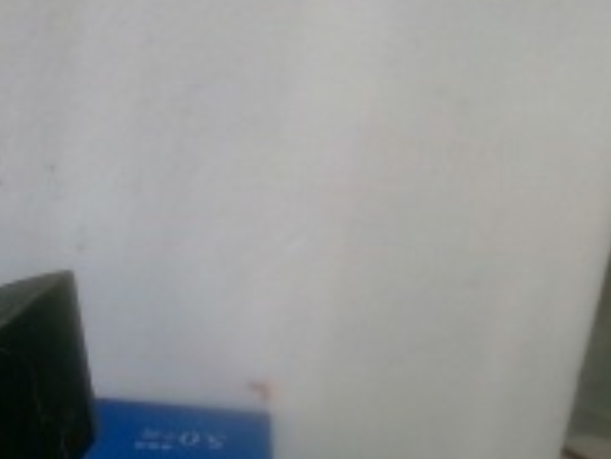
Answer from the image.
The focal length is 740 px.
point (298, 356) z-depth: 31.1 centimeters
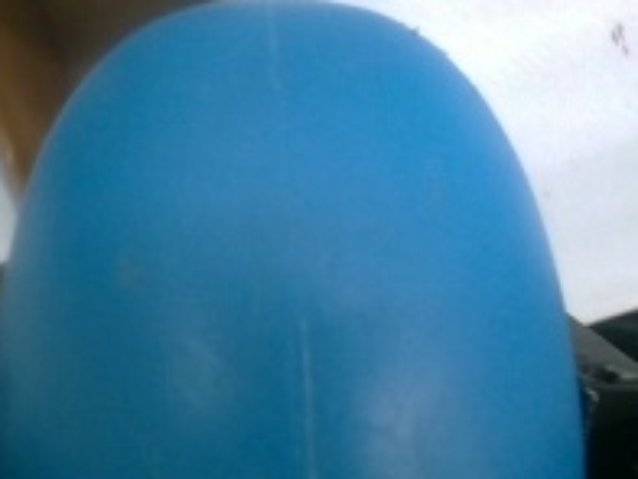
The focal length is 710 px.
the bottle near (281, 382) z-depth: 6.4 centimeters
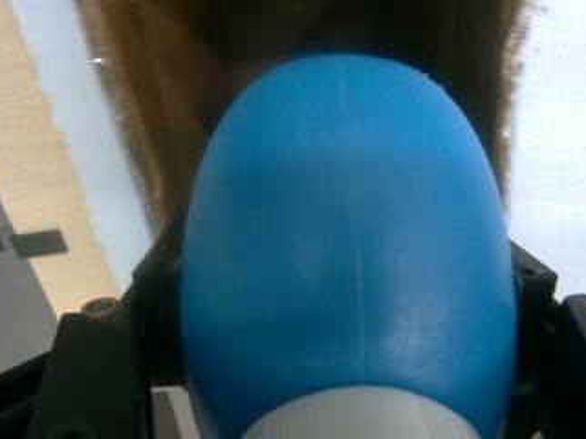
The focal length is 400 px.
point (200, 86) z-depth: 17.1 centimeters
